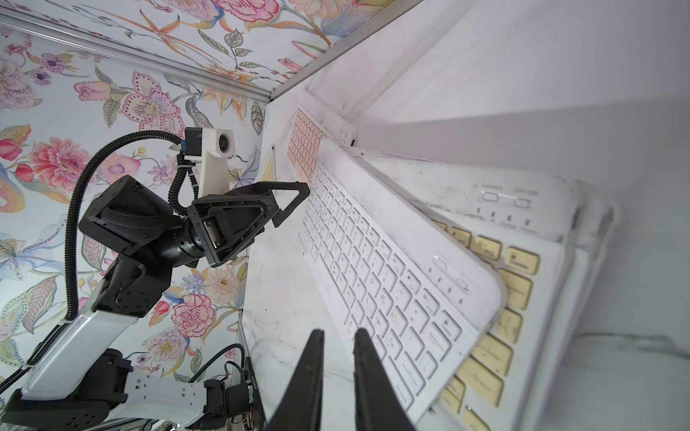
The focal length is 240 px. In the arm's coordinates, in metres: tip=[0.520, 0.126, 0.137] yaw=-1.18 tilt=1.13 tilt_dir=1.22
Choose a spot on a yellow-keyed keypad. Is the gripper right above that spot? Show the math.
Yellow-keyed keypad: at (518, 291)
Going straight down, the gripper lands at: (455, 319)
Offset right in the picture ≈ 0.032 m
Offset up in the picture ≈ 0.017 m
Picture right, in the arm's axes = (cos(yaw), sin(yaw)) = (cos(-1.18), sin(-1.18)) = (0.381, -0.925)
Picture up, in the arm's axes = (-sin(yaw), cos(yaw)) = (0.925, 0.381)
Move = offset right · picture right + offset up · picture up = 0.032 · (0.381, -0.925) + 0.017 · (0.925, 0.381) = (0.028, -0.023) m
New position = tip + move = (0.520, 0.126) + (0.028, -0.023) = (0.548, 0.103) m
Distance to move = √(0.028² + (-0.023)²) = 0.036 m
Lined up (within 0.02 m)? 0.036 ≥ 0.02, so no
